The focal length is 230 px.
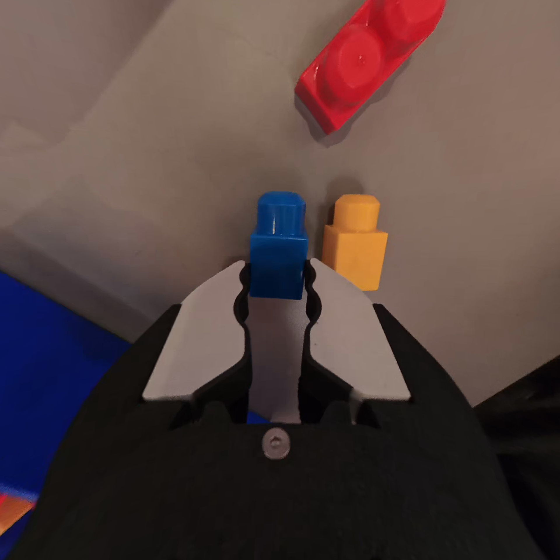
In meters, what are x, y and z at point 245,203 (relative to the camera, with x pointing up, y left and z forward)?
(0.051, 0.023, 0.155)

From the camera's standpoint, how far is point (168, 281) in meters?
0.170

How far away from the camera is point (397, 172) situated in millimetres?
157

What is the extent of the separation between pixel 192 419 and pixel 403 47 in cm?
17.1

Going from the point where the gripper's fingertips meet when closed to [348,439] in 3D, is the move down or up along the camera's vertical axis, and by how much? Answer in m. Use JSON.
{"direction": "down", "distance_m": 0.043}

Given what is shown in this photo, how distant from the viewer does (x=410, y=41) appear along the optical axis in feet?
0.339

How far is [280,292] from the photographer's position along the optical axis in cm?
13.8

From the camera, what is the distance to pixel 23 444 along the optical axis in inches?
3.87

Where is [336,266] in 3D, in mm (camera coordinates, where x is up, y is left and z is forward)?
(8, -35, 146)

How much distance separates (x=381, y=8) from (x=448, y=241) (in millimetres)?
146

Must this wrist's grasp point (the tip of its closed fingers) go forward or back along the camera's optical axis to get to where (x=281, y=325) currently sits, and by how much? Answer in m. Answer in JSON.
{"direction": "forward", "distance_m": 0.052}

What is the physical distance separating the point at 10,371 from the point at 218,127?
0.166m

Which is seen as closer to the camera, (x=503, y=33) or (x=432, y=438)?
(x=432, y=438)

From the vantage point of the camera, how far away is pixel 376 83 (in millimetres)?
108

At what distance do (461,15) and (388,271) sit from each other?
15.0 centimetres

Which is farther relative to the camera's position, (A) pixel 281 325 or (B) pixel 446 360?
(B) pixel 446 360

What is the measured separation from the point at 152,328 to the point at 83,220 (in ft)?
0.382

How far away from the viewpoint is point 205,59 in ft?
0.408

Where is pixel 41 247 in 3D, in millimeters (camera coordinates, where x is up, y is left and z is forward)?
(21, 153, 151)

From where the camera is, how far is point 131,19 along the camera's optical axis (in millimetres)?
116

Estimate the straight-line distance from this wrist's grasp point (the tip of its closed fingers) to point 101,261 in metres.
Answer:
0.121

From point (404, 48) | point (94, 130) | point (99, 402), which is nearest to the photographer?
point (99, 402)

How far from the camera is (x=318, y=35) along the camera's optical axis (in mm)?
125

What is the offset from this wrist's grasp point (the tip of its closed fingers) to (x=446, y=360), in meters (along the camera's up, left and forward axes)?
(-0.089, -0.165, 0.089)

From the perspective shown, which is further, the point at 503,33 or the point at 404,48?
the point at 503,33

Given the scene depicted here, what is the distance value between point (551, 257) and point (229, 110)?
0.901ft

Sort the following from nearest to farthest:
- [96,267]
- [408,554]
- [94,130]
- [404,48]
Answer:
[408,554] → [404,48] → [94,130] → [96,267]
